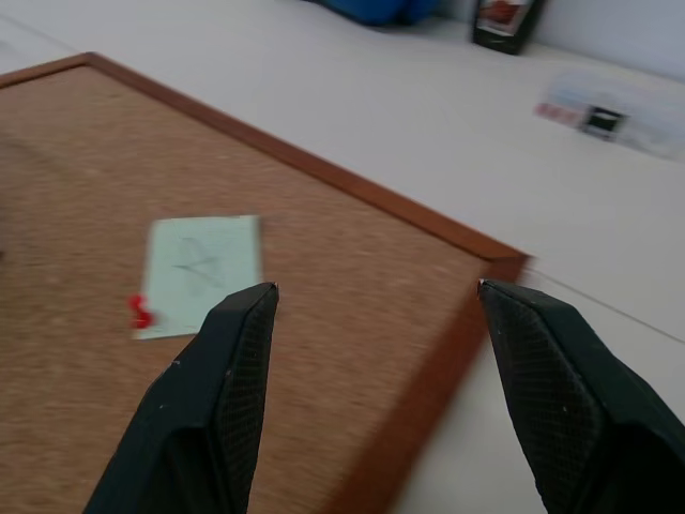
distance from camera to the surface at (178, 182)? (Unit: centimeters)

24.6 centimeters, roughly.

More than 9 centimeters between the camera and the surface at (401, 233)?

Yes

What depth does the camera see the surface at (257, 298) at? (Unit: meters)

I'd say 0.088 meters.

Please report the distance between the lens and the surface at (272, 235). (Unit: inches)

Around 8.7 inches.

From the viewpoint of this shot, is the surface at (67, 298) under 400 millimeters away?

Yes

